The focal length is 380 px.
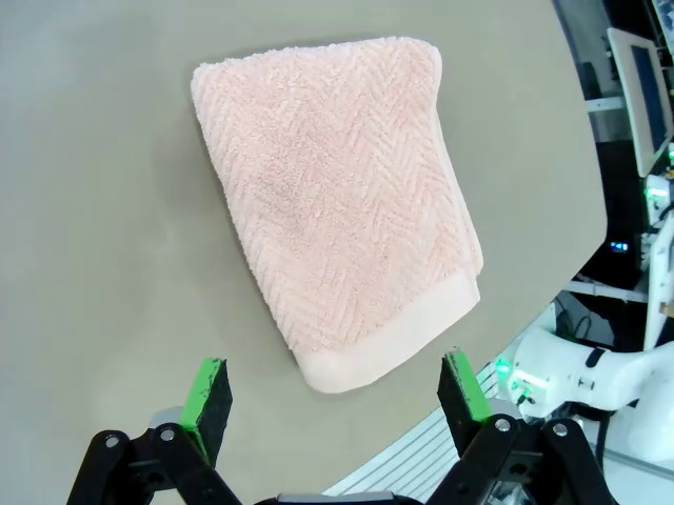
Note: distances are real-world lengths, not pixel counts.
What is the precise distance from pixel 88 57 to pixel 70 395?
0.825 feet

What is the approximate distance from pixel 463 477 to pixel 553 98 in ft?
2.053

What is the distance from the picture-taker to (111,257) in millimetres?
238

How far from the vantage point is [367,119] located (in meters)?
0.269

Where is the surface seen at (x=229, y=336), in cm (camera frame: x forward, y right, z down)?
(28.7, -8.3, 6.1)

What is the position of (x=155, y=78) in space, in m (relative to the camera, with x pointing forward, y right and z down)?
(0.241, -0.134, -0.134)

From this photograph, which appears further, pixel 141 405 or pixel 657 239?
pixel 657 239

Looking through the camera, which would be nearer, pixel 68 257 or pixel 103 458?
pixel 103 458

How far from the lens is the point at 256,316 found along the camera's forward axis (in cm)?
29.8

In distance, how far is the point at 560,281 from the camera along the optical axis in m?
0.547

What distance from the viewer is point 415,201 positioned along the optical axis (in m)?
0.297

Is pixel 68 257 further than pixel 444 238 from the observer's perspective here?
No

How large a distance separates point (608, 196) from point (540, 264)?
127.8 centimetres

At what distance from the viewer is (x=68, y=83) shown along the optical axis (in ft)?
0.681

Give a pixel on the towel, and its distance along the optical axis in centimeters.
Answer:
[337,210], 26.4 centimeters

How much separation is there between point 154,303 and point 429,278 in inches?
8.49

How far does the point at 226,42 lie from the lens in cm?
26.5

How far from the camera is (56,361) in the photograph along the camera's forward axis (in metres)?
0.218
